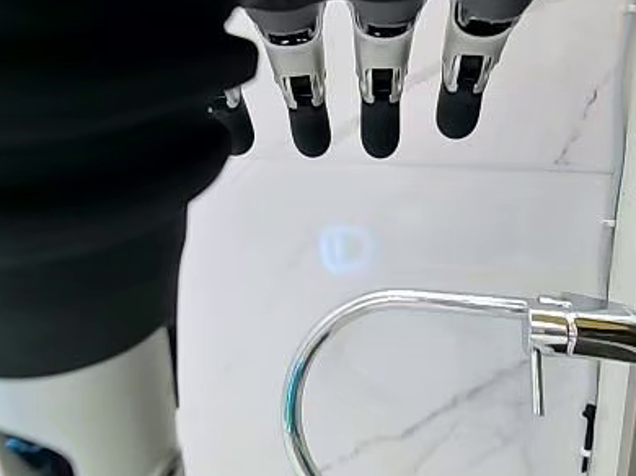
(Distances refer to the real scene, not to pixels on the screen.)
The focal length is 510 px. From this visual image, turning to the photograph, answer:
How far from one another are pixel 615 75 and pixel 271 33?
0.462 meters

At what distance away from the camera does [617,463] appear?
1.513ft

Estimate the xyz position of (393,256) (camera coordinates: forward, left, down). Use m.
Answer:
(0.564, -0.084, 0.022)

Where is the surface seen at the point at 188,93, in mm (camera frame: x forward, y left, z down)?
(60, 15, -17)

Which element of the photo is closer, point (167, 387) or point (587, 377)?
point (167, 387)

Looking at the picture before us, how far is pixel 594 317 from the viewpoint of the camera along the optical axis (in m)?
0.400

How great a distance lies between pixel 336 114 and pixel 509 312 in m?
0.272

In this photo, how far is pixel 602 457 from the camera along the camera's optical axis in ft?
1.658

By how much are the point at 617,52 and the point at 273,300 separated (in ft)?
1.474

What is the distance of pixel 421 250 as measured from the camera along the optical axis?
55.5 centimetres

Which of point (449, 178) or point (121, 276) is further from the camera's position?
point (449, 178)

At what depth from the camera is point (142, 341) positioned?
0.069 m

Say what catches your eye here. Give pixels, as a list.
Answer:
- tap (574, 328)

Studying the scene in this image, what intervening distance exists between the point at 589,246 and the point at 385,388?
27.3 centimetres

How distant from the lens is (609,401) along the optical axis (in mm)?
489

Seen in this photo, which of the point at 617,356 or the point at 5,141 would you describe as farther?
the point at 617,356

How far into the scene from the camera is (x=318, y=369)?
609 mm

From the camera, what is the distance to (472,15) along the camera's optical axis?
128mm
